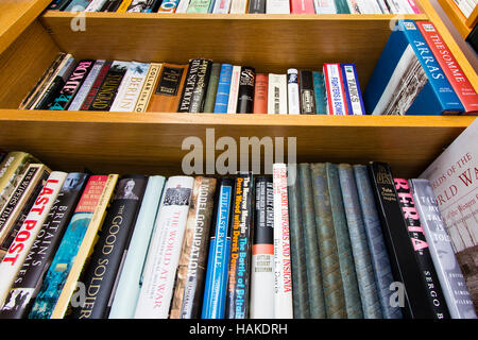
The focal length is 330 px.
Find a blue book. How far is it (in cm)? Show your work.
Position in the image: (137, 253)
Edge pixels: (120, 318), (157, 175)
Size in pixels = sqrt((157 - 120)^2 + (318 - 175)^2) = 148 px
Actual size: about 20.3 cm
Depth = focal length * actual size / size in pixels = 330 * 20.3 / 148 = 45.3 cm
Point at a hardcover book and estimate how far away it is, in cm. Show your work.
Position in the image: (240, 249)
Edge pixels: (236, 318), (244, 173)
Size in pixels = sqrt((244 - 236)^2 + (318 - 173)^2) = 145 px
Actual size: about 19.9 cm
Depth = focal length * actual size / size in pixels = 330 * 19.9 / 145 = 45.3 cm
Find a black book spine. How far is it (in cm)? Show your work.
Position in the image: (398, 247)
Edge pixels: (376, 162), (417, 318)
Size in pixels = sqrt((417 - 376)^2 + (318 - 162)^2) = 161 px
Actual size: about 21.4 cm
Depth = focal length * actual size / size in pixels = 330 * 21.4 / 161 = 43.9 cm
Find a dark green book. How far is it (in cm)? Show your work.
Position in the image: (343, 244)
Edge pixels: (329, 163), (356, 318)
Size in pixels = sqrt((356 - 329)^2 + (318 - 163)^2) = 157 px
Actual size: about 21.5 cm
Depth = focal length * actual size / size in pixels = 330 * 21.5 / 157 = 45.2 cm
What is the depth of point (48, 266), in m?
0.45
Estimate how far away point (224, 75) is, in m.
0.64
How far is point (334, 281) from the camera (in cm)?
43.3
